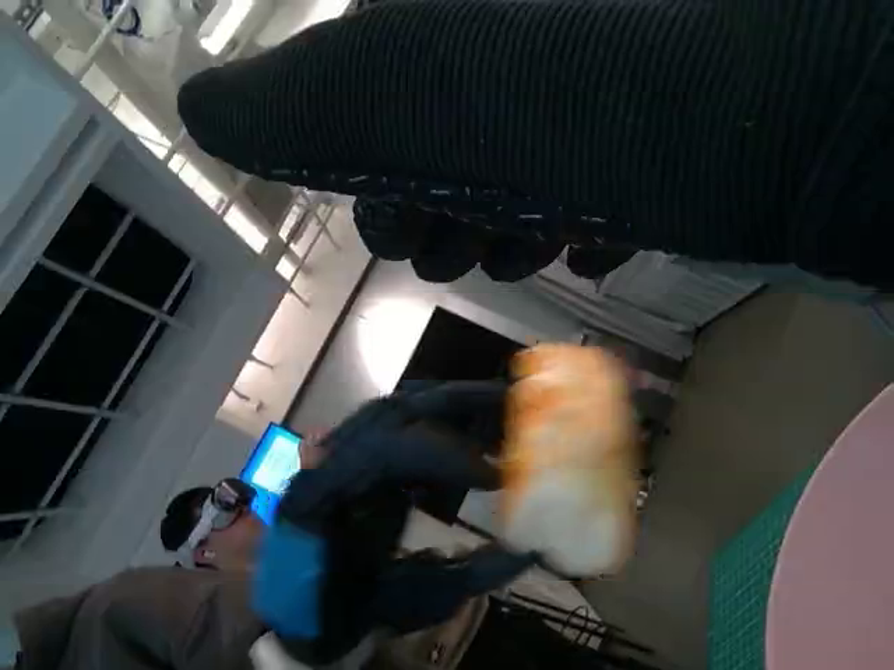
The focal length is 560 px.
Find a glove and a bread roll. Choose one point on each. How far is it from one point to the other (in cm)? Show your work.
Glove: at (333, 582), depth ~ 19.4 cm
Bread roll: at (569, 450), depth ~ 17.4 cm
Difference across the image ~ 9.2 cm
Depth difference = 19.4 - 17.4 = 2.0 cm
Total distance = sqrt(difference across the image**2 + depth difference**2) = sqrt(9.2**2 + 2.0**2) = 9.4 cm
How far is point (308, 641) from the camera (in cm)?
19.3
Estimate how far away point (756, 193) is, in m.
0.071
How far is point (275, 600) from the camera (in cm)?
19.0
